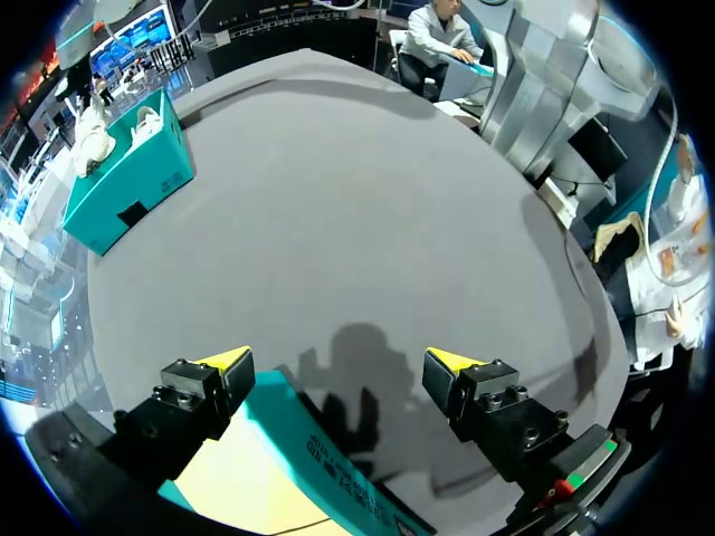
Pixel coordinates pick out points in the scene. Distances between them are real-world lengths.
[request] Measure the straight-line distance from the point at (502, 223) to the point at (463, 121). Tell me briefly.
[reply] Around 78.1 cm, point to point.
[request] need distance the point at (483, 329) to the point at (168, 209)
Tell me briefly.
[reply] About 58.0 cm apart.
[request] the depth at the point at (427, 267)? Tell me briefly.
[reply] Depth: 32.0 cm.
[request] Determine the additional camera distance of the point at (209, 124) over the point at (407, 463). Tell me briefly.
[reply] Something like 23.8 cm.
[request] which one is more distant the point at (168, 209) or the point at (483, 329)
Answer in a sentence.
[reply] That's the point at (168, 209).
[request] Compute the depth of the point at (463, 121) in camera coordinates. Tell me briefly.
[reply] Roughly 82.5 cm from the viewpoint.
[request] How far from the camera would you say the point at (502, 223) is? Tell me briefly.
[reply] Somewhere near 35.6 cm.
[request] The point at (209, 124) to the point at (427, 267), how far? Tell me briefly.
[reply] About 62.2 cm apart.
